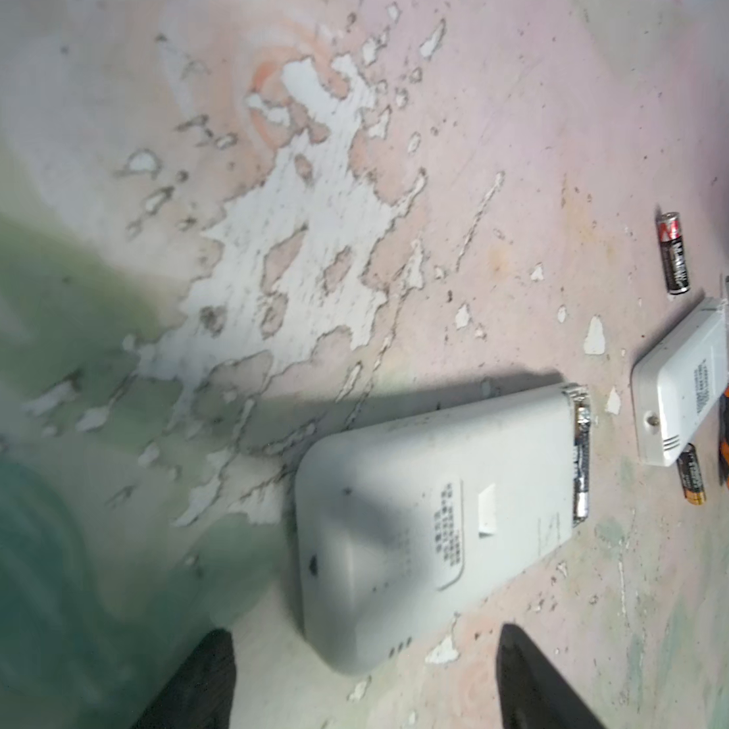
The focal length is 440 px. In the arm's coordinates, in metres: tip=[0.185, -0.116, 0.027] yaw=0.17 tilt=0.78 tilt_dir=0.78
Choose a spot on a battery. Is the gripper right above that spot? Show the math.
Battery: at (669, 220)
Where the gripper would land: (335, 631)
Error right in the picture ≈ 0.225 m
Error up in the picture ≈ 0.129 m
Picture right, in the arm's axes = (cos(yaw), sin(yaw)) = (cos(0.17), sin(0.17)) = (0.986, 0.169)
Picture up, in the arm's axes = (-sin(yaw), cos(yaw)) = (-0.169, 0.986)
Move = error right · picture right + error up · picture up = 0.225 · (0.986, 0.169) + 0.129 · (-0.169, 0.986) = (0.200, 0.165) m
New position = tip + move = (0.185, -0.116) + (0.200, 0.165) = (0.385, 0.049) m
Length of the move = √(0.200² + 0.165²) = 0.259 m
Lined up (within 0.02 m)? 0.259 ≥ 0.02, so no
